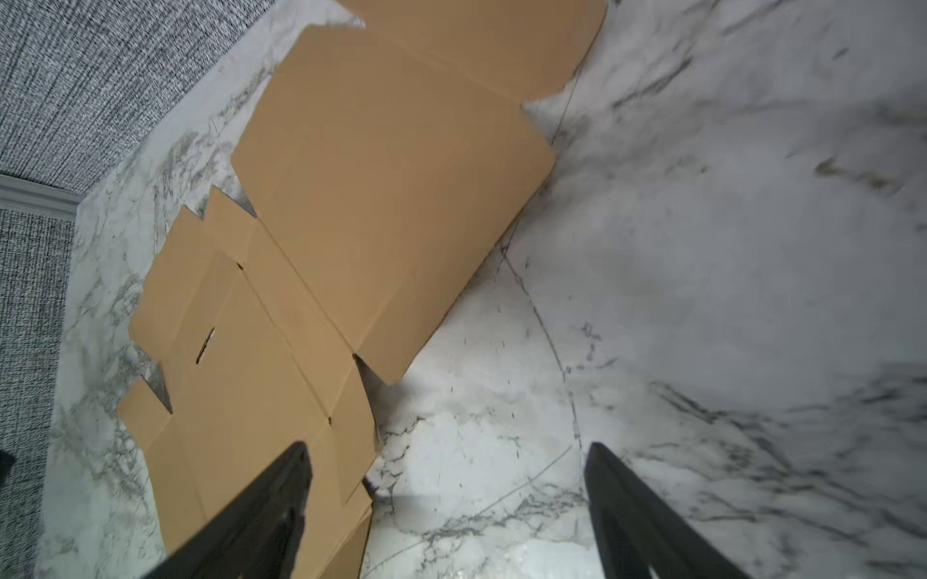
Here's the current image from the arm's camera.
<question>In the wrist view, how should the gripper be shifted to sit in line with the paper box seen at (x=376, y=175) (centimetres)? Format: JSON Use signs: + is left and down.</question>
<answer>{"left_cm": 4.7, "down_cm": -5.4}</answer>
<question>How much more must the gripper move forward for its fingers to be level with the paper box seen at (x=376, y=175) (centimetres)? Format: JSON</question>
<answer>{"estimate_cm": 13.7}</answer>
